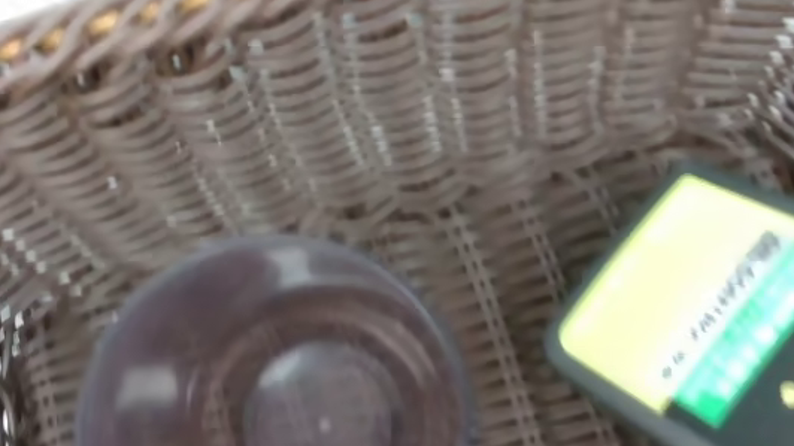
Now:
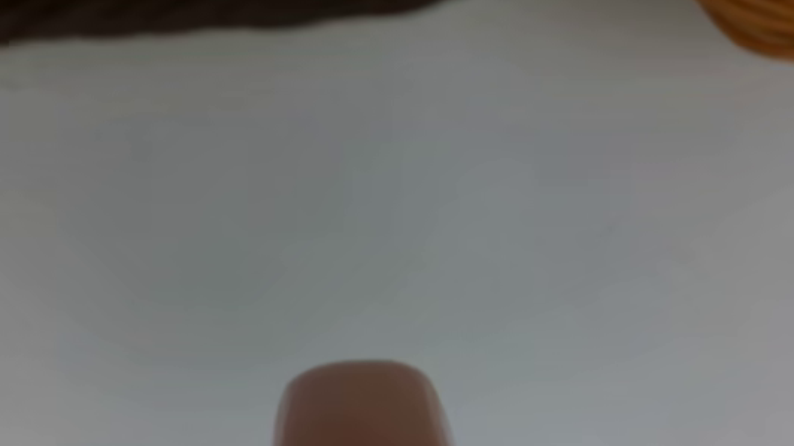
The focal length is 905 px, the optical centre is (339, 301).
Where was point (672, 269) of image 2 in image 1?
out of view
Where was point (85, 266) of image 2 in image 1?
out of view
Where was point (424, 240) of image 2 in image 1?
out of view
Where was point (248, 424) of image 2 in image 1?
out of view
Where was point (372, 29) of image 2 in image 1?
out of view
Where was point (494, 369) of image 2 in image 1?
out of view
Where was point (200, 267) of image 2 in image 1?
out of view
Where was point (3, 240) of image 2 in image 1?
out of view
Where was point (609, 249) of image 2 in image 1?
out of view
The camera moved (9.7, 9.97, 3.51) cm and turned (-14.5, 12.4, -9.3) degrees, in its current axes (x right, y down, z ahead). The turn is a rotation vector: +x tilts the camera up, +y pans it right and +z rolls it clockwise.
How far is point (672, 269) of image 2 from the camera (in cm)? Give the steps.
Match in image 1: out of view, so can't triangulate
Depth by eye ≈ 24.6 cm
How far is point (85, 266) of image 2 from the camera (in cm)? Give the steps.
Match in image 1: out of view, so can't triangulate
Depth by eye ≈ 22.6 cm
